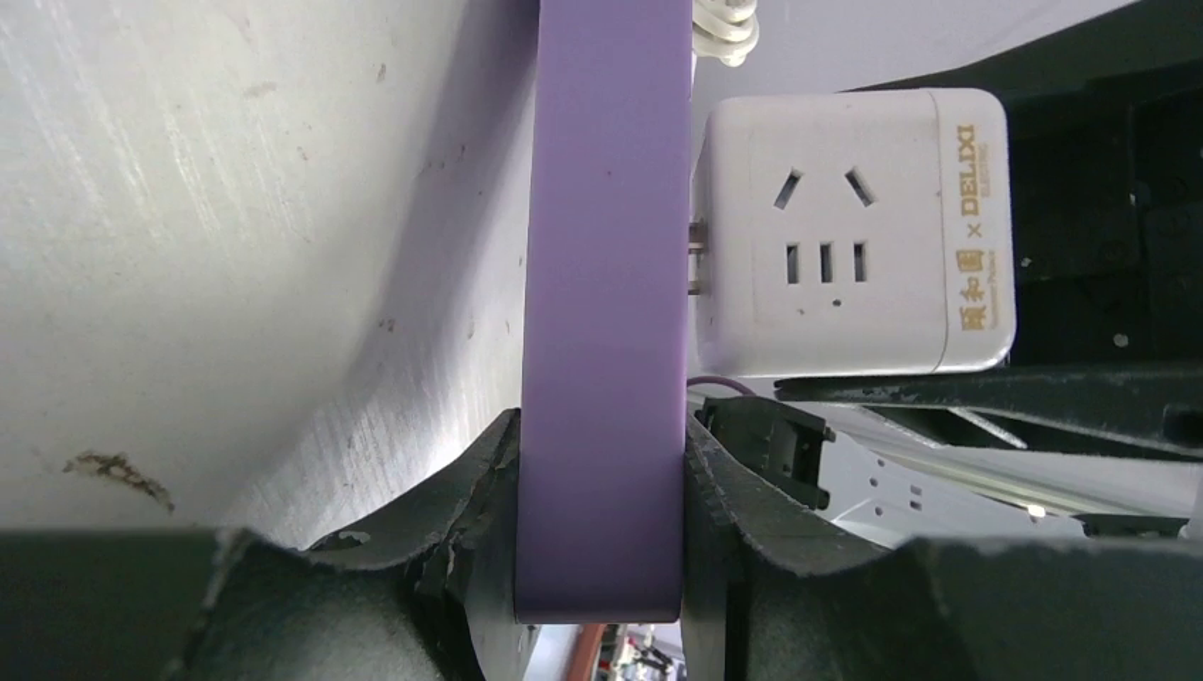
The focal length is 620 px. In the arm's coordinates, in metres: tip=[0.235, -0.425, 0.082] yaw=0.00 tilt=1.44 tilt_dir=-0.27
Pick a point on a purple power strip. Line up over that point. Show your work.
Purple power strip: pixel (603, 284)
Going straight down, the gripper lands at: (428, 399)
Gap right in the image ~ 0.021 m
Gap up in the image ~ 0.030 m
Image right, in the arm's axes = (cos(yaw), sin(yaw)) = (cos(0.00), sin(0.00)) = (1.000, 0.000)
Image up, in the arm's axes = (-sin(yaw), cos(yaw)) = (0.000, 1.000)
Move = gap right * image right + gap up * image up = 0.021 * (1.000, 0.000) + 0.030 * (0.000, 1.000) = (0.021, 0.030) m
Target = tip + move = (0.235, -0.425) + (0.021, 0.030) = (0.256, -0.395) m
Distance to move = sqrt(0.021**2 + 0.030**2) = 0.037 m
Already lined up (within 0.02 m)? 0.037 >= 0.02, so no
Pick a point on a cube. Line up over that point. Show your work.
Cube: pixel (850, 236)
Going straight down, the gripper lands at: (428, 399)
Gap right in the image ~ 0.041 m
Gap up in the image ~ 0.029 m
Image right, in the arm's axes = (cos(yaw), sin(yaw)) = (cos(0.00), sin(0.00)) = (1.000, 0.000)
Image up, in the arm's axes = (-sin(yaw), cos(yaw)) = (0.000, 1.000)
Move = gap right * image right + gap up * image up = 0.041 * (1.000, 0.000) + 0.029 * (0.000, 1.000) = (0.041, 0.029) m
Target = tip + move = (0.235, -0.425) + (0.041, 0.029) = (0.276, -0.396) m
Distance to move = sqrt(0.041**2 + 0.029**2) = 0.050 m
Already lined up (within 0.02 m)? 0.050 >= 0.02, so no
